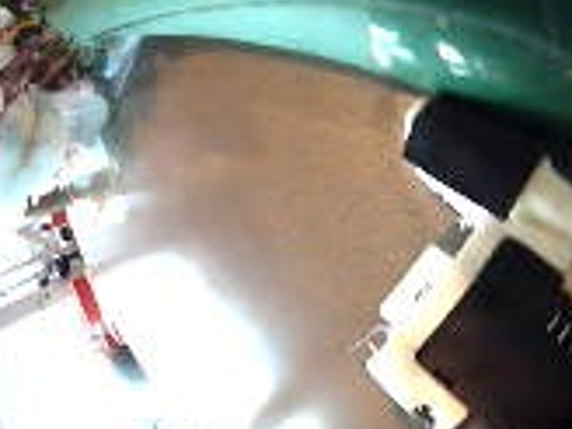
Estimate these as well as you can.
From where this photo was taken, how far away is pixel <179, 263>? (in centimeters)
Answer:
15.0 centimeters
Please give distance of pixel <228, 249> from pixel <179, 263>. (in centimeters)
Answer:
5.5 centimeters
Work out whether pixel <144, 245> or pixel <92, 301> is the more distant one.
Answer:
pixel <92, 301>
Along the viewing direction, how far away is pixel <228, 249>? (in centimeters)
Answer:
11.3 centimeters
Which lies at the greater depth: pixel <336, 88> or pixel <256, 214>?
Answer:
pixel <256, 214>
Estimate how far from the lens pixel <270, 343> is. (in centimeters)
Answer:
11.4 centimeters
